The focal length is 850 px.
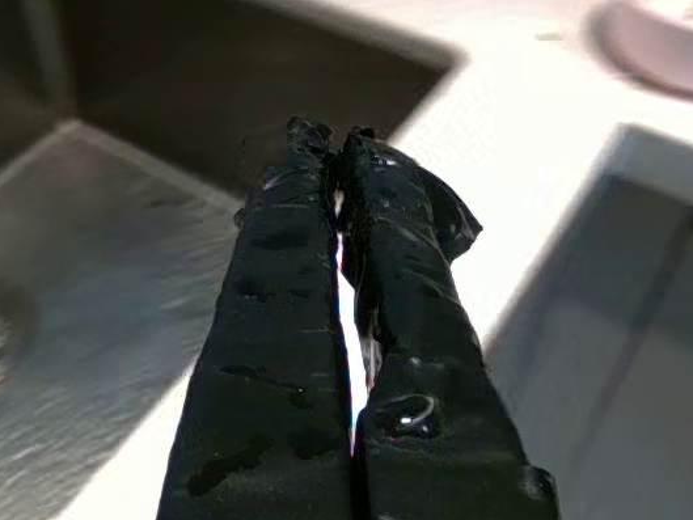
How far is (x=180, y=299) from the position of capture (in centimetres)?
66.5

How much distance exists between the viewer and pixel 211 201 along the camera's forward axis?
732 millimetres

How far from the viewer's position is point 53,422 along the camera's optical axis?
589mm

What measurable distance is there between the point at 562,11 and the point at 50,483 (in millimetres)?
461

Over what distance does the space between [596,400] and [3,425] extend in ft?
1.46

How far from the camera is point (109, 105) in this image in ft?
2.50

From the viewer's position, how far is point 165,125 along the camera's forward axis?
73.9cm

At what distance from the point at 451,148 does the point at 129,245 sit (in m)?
0.33

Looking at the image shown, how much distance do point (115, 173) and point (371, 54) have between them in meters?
0.29

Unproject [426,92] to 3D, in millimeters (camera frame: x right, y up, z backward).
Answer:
(50, 110, -564)

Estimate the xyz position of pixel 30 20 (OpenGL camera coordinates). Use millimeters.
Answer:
(-267, 202, -683)

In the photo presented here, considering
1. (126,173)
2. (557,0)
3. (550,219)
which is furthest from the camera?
(126,173)

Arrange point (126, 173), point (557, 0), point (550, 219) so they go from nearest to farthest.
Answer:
point (550, 219) < point (557, 0) < point (126, 173)

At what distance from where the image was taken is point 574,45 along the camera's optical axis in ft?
1.76

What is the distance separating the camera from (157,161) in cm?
75.8

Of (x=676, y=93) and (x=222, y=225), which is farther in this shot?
(x=222, y=225)

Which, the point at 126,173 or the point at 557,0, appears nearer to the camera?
the point at 557,0

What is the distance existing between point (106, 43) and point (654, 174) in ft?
1.49

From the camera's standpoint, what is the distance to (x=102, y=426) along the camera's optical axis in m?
0.59

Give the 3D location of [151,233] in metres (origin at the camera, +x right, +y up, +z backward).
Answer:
(-0.167, 0.022, -0.706)

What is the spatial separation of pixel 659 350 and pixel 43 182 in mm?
517

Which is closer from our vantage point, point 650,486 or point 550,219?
point 550,219

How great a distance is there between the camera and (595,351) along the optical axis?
0.65m
